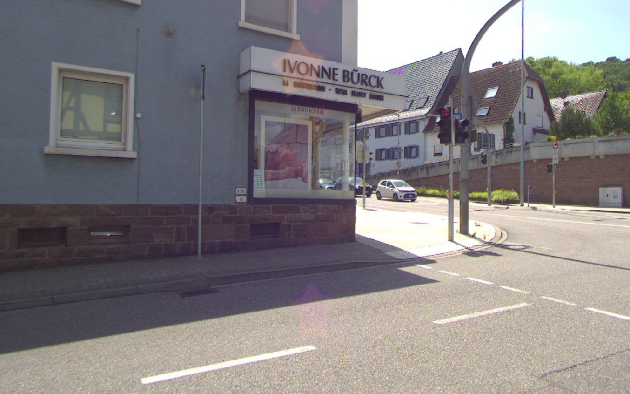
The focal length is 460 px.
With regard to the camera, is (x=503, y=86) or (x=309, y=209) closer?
(x=309, y=209)

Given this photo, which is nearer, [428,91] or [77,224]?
[77,224]

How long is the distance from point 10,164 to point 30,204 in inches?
26.4

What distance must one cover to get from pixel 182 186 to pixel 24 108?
282cm

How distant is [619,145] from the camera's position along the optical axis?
3088 cm

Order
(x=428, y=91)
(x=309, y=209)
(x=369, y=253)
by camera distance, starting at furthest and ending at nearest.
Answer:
(x=428, y=91), (x=309, y=209), (x=369, y=253)

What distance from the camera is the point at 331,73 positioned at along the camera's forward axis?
9.74 metres

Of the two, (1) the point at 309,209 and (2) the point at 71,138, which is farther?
(1) the point at 309,209

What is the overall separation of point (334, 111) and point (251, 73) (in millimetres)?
2456

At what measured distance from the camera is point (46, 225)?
7.82m

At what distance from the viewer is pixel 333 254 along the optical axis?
866cm

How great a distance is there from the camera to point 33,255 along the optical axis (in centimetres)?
751

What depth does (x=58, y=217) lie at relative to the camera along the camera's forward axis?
304 inches

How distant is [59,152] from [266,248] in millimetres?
4101

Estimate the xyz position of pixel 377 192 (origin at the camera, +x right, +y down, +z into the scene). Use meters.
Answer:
(4.75, -0.35, 34.56)

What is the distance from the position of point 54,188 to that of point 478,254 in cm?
784

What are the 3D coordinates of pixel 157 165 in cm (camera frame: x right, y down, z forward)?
(-293, -57, 857)

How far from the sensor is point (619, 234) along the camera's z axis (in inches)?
493

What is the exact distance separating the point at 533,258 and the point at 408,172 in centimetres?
4059

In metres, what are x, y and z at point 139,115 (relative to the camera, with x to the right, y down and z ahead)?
(-3.20, -1.43, 8.37)

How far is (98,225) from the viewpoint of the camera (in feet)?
26.9

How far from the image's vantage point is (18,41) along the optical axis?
24.2 ft

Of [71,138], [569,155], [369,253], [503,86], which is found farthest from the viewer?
[503,86]
